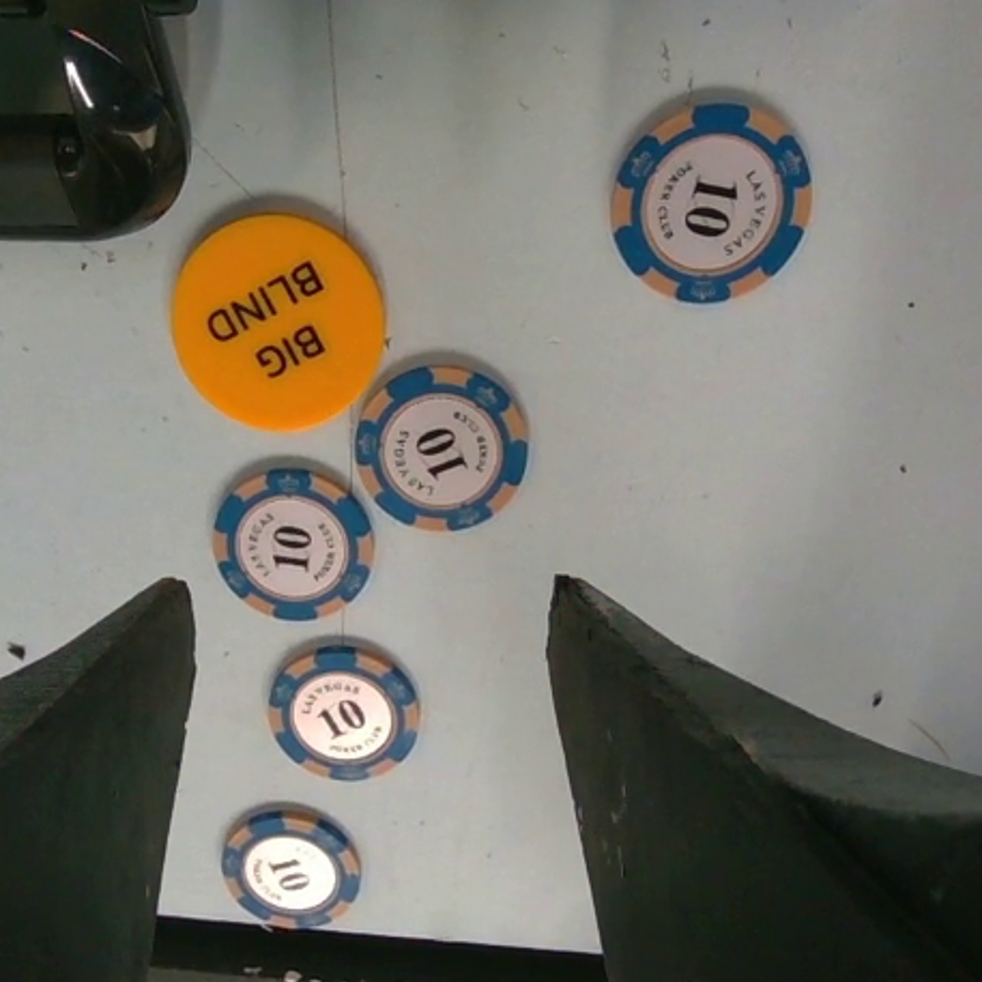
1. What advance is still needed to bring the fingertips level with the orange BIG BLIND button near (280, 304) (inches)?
3.2 inches in the pointing direction.
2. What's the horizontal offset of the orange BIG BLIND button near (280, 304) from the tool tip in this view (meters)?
It comes to 0.020 meters left.
